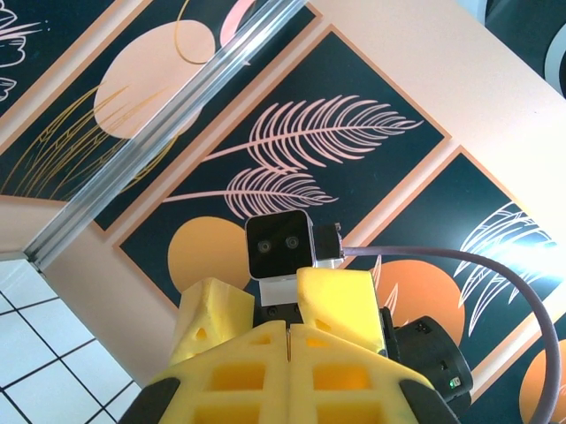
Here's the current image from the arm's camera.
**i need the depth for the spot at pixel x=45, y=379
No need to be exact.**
0.48 metres

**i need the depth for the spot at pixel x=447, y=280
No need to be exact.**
0.67 metres

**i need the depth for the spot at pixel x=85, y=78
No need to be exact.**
0.47 metres

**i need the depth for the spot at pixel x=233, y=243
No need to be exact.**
0.70 metres

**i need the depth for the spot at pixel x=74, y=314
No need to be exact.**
0.63 metres

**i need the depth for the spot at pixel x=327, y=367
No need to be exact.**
0.07 metres

